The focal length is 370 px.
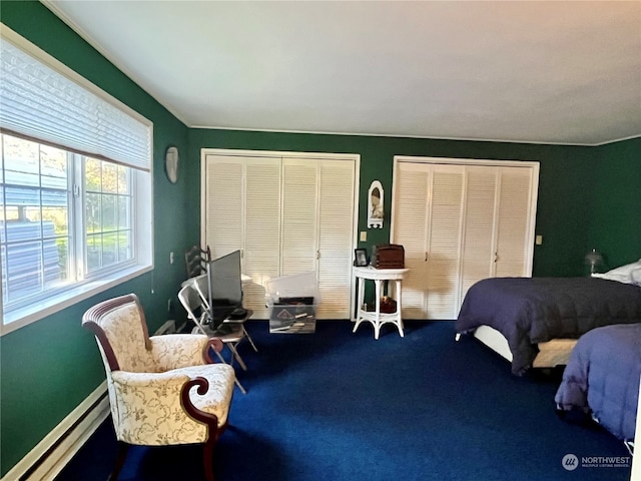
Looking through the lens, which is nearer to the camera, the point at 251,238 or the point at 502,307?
the point at 502,307

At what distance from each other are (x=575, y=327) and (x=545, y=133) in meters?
2.29

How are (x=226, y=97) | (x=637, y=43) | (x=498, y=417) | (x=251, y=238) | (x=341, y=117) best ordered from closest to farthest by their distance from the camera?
(x=637, y=43) < (x=498, y=417) < (x=226, y=97) < (x=341, y=117) < (x=251, y=238)

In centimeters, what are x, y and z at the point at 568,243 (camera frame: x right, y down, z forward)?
(333, 3, 495)

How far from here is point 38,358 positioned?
1861mm

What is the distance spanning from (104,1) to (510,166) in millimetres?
4610

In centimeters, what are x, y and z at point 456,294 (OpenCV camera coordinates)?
(178, 70, 484)

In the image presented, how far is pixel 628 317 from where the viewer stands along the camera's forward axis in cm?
324

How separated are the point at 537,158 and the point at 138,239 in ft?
15.7

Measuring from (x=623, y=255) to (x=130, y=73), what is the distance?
217 inches

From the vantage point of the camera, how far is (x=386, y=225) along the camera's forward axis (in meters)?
4.69

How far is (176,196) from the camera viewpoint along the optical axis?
4.06 m

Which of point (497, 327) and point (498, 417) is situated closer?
point (498, 417)

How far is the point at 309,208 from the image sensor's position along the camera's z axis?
460 centimetres

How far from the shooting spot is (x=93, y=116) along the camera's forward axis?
229 centimetres

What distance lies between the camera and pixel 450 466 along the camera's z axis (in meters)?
2.12

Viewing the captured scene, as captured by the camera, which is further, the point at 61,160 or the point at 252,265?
the point at 252,265

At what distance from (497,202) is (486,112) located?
5.52ft

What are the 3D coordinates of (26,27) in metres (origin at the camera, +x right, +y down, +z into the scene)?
(-1.35, -0.98, 1.70)

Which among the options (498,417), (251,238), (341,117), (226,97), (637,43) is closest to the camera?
(637,43)

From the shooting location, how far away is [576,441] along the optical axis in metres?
2.37

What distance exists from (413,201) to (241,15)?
3.33 m

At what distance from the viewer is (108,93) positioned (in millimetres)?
2457
